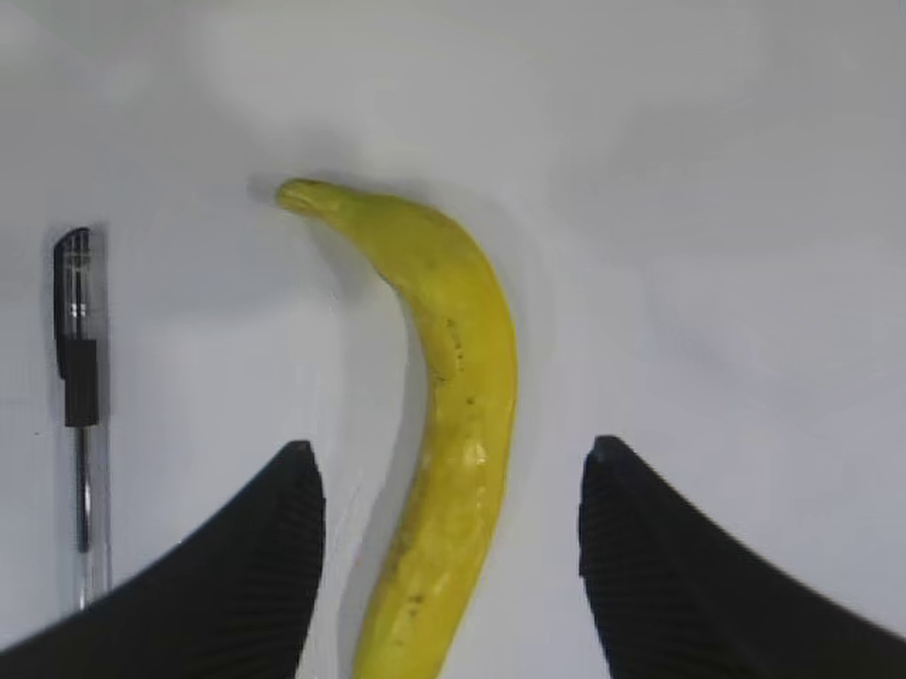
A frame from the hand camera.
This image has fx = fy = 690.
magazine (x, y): Not in frame
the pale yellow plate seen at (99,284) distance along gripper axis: Not visible
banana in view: Yes
